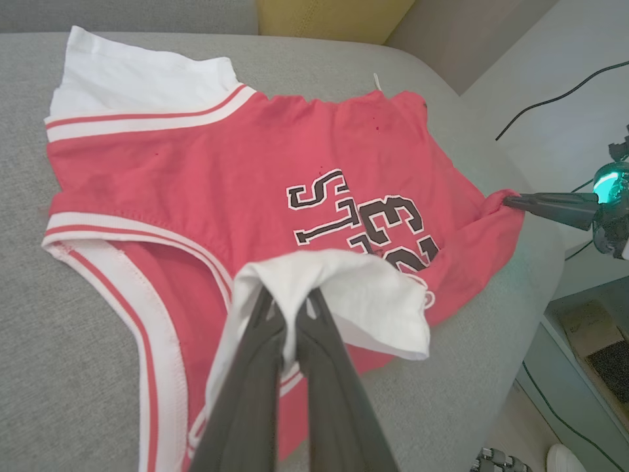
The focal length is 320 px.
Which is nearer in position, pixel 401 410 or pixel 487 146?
pixel 401 410

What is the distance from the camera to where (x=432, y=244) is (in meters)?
0.313

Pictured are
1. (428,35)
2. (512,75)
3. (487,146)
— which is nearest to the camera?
(487,146)

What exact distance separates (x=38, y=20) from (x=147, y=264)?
34.5cm

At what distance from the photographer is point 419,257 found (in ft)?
0.976

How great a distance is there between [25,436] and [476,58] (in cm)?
88.5

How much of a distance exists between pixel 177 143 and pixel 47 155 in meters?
0.077

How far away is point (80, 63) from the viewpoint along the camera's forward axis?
231 millimetres

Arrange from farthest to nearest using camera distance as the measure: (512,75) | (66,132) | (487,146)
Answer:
(512,75)
(487,146)
(66,132)

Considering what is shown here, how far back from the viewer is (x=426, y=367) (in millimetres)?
260

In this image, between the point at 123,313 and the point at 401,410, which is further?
the point at 401,410

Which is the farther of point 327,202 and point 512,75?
point 512,75

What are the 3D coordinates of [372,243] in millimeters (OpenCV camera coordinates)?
(49, 7, 278)

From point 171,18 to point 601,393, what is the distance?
3.696 ft

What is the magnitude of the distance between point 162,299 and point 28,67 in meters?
0.200

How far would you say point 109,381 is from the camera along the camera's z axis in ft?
0.469

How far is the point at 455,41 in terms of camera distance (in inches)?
27.41

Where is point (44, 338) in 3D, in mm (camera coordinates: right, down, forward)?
(-127, 48, 137)

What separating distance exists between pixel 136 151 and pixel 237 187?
0.069 meters

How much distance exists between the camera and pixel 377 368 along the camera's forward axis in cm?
23.1

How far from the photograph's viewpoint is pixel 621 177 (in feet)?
1.031

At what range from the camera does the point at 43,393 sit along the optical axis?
0.128m

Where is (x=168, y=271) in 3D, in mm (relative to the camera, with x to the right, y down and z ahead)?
(-84, 20, 180)
